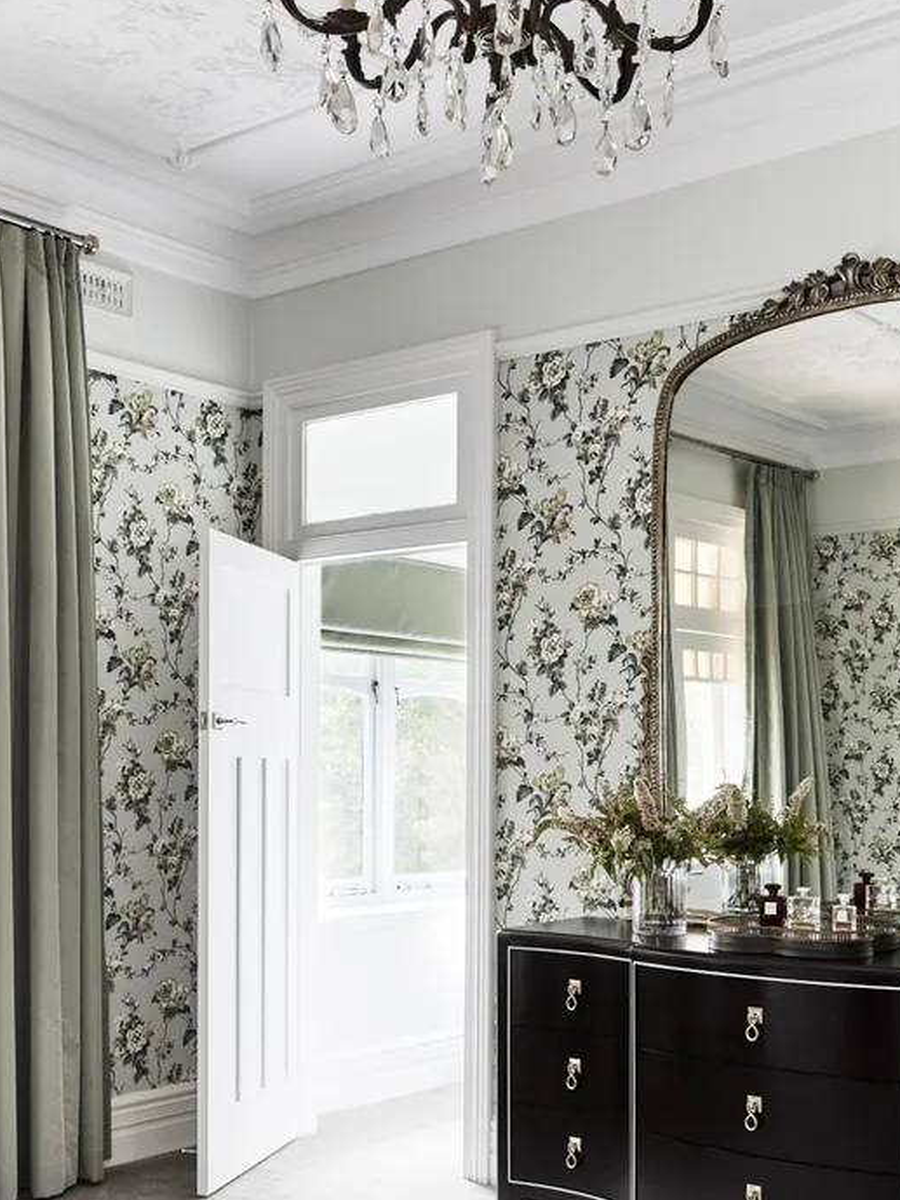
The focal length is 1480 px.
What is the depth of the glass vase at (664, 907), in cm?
362.1
